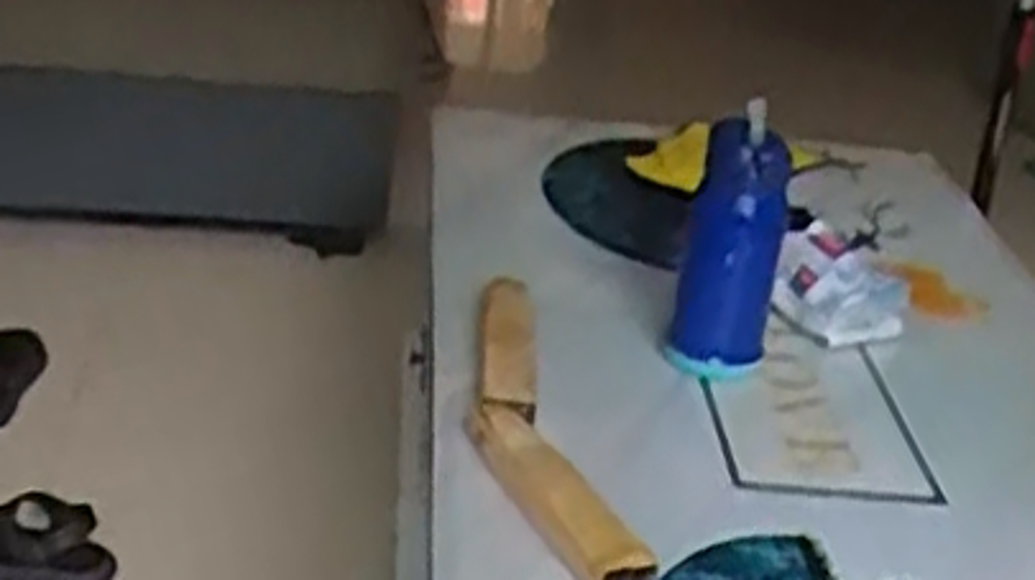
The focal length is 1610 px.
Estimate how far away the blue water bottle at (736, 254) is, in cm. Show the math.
Edge pixels: (761, 97), (708, 375)
Actual size ≈ 22.7 cm
Size in pixels = √((761 − 708)² + (375 − 97)²) = 283 px
Distance = focal length × actual size ÷ size in pixels = 1610 × 22.7 ÷ 283 = 129.1 cm
